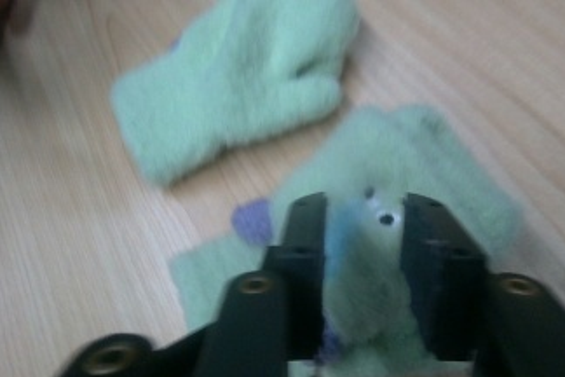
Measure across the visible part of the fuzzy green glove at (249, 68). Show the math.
Physical size: about 10.5 cm
Opposite edges: (119, 125), (358, 21)
Apparent size = sqrt((358 - 119)^2 + (125 - 21)^2) = 261 px
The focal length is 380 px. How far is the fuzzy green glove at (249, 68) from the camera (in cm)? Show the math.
Distance from the camera = focal length * physical size / apparent size = 380 * 10.5 / 261 = 15.3 cm
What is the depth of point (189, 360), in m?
0.065
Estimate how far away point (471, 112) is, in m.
0.152
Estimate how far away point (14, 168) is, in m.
0.174
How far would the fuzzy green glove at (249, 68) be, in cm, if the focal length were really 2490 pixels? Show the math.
Distance from the camera = focal length * physical size / apparent size = 2490 * 10.5 / 261 = 100.2 cm
